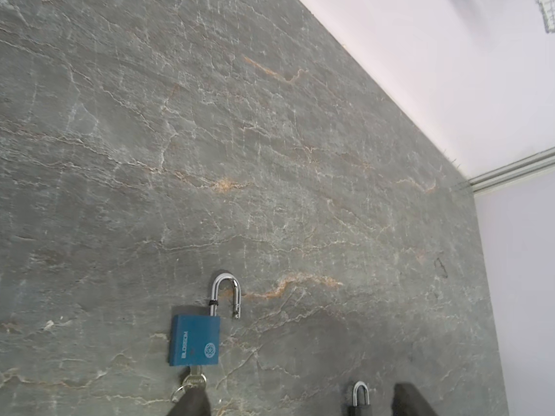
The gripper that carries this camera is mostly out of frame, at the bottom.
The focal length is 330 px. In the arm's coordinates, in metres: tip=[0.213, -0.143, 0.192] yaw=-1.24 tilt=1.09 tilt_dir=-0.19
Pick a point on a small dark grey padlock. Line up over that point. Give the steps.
Small dark grey padlock: pixel (358, 413)
Spot straight below the gripper: (101, 391)
Error right in the image ≈ 0.251 m
Error up in the image ≈ -0.028 m
Image right, in the arm's axes = (cos(yaw), sin(yaw)) = (cos(-1.24), sin(-1.24)) = (0.325, -0.946)
Image up, in the arm's axes = (-sin(yaw), cos(yaw)) = (0.946, 0.325)
Move = error right × image right + error up × image up = 0.251 × (0.325, -0.946) + (-0.028) × (0.946, 0.325) = (0.055, -0.247) m
Goal = tip + move = (0.213, -0.143) + (0.055, -0.247) = (0.268, -0.390) m
Length of the move = √(0.055² + (-0.247)²) = 0.253 m
Already lined up (within 0.02 m)? 0.253 ≥ 0.02, so no
